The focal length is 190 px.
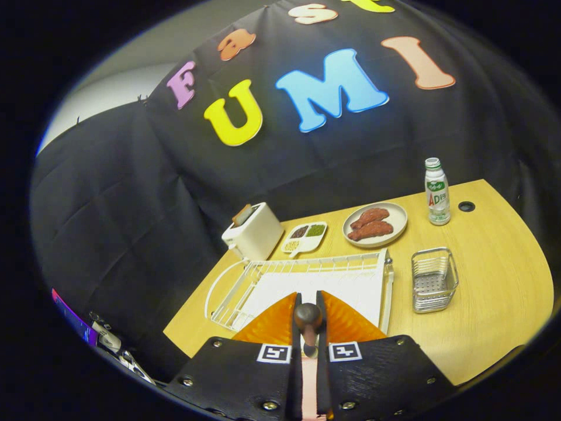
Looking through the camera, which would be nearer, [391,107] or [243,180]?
[391,107]

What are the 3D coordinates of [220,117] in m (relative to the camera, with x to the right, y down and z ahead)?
(-0.301, -0.502, 0.779)

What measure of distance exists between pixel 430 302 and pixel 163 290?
1.162 meters

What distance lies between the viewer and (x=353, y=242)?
479 millimetres

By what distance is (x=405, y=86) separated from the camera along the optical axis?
414 millimetres

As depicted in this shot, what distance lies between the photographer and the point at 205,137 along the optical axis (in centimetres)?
85.9

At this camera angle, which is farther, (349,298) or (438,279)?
(349,298)

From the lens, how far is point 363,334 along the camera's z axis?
72 mm

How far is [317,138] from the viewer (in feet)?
2.214

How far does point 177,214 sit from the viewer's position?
104.2 cm

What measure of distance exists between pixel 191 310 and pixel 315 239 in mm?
561

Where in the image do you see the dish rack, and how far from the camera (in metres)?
(305, 280), 0.445 metres

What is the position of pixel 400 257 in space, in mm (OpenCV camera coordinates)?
(269, 123, 363)

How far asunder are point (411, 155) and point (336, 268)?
519mm

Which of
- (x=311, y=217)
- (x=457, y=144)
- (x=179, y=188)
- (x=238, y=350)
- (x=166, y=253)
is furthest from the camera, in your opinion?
(x=179, y=188)

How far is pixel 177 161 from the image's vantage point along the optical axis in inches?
39.61

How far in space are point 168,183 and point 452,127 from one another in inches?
55.52

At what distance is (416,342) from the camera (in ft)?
0.554

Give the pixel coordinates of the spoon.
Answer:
[308, 318]
